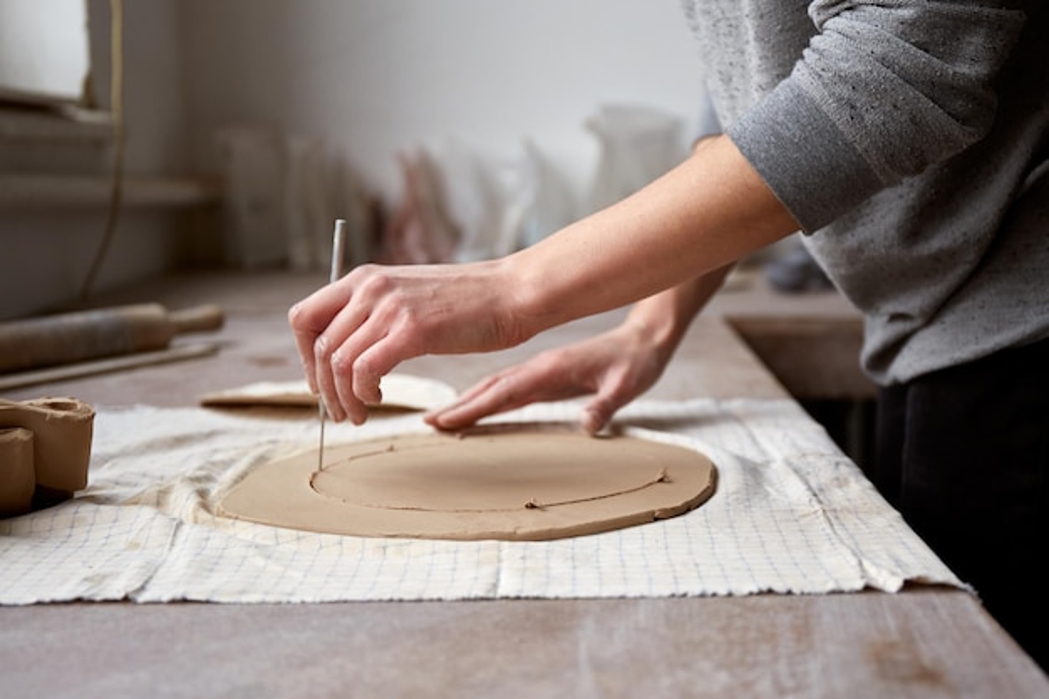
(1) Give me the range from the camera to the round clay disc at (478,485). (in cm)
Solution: 114.0 centimeters
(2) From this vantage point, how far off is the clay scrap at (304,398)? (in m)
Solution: 1.400 meters
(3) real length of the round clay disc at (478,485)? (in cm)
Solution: 32.7 centimeters
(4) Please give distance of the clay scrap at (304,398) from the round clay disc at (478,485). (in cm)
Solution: 30.5 centimeters
